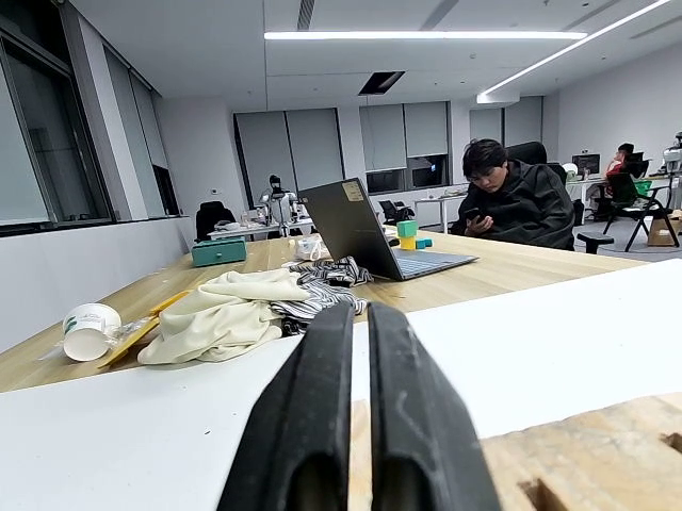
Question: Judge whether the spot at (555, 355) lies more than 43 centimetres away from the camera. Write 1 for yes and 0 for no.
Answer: 0

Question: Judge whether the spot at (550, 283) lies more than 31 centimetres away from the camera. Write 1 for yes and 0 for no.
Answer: 1

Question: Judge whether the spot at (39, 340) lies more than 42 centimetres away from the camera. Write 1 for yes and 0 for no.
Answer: 1

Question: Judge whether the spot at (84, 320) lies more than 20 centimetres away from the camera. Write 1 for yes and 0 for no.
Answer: 1

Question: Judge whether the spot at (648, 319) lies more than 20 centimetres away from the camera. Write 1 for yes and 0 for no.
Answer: 1

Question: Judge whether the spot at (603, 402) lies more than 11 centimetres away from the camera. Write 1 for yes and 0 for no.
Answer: 1

